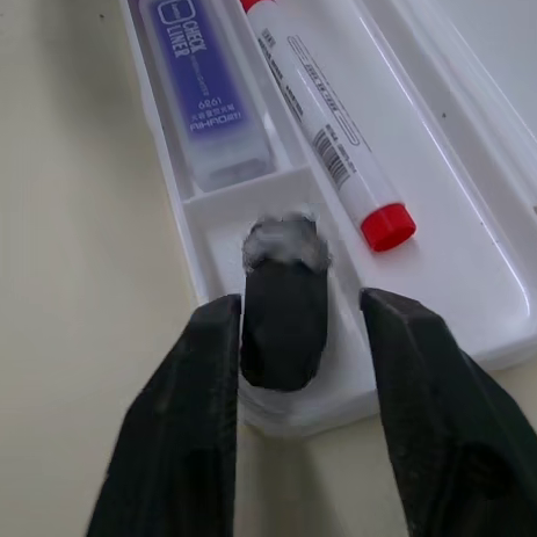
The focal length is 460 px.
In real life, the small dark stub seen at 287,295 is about 4.0 cm long.
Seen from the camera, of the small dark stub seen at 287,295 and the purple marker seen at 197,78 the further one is the purple marker.
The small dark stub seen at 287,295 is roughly 1.9 cm across.
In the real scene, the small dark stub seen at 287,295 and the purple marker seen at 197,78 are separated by 8.3 cm, point to point.
